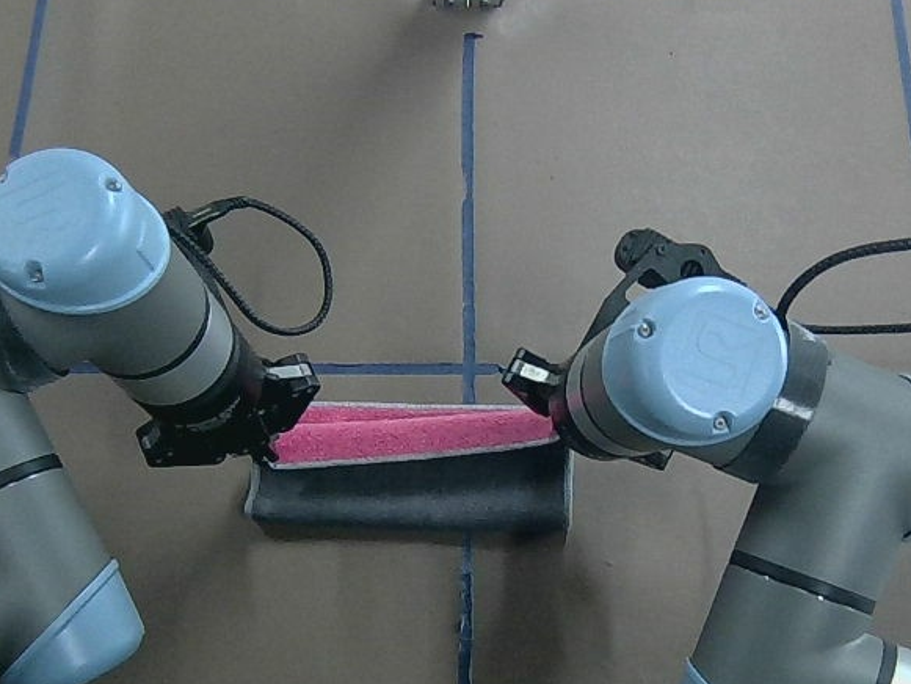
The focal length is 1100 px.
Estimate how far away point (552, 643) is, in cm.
81.9
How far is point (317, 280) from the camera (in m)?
0.928
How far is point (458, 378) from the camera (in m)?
0.896
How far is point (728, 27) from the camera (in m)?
1.023
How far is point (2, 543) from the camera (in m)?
0.524
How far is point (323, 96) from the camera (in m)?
0.991
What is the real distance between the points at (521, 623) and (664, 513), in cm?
14.1
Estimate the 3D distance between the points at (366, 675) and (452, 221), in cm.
39.6
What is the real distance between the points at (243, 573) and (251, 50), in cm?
50.9
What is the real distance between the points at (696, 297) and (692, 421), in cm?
5.5
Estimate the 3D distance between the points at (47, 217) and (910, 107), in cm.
79.3
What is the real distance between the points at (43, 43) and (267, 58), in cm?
20.5
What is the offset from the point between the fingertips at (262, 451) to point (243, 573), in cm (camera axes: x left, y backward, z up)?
1.7, -1.5, -9.2
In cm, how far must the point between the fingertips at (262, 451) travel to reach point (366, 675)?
18.4
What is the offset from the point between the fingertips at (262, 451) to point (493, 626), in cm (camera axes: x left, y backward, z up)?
-17.2, -0.3, -13.1
